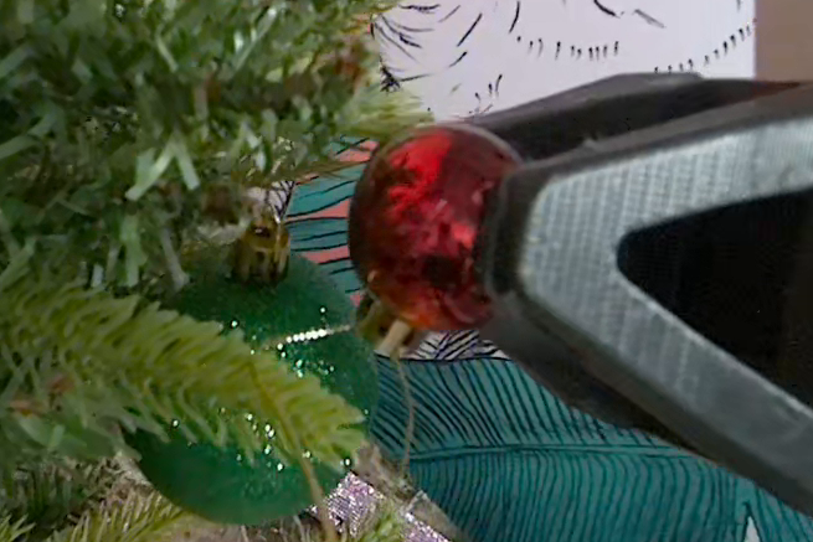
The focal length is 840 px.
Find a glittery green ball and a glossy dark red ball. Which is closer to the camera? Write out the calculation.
Glittery green ball: pixel (291, 315), depth ≈ 16.7 cm
Glossy dark red ball: pixel (423, 196), depth ≈ 11.1 cm
Comparison: 11.1 < 16.7
Closer: glossy dark red ball
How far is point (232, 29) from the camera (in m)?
0.115
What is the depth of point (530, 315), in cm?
10.2
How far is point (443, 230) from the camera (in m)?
0.109
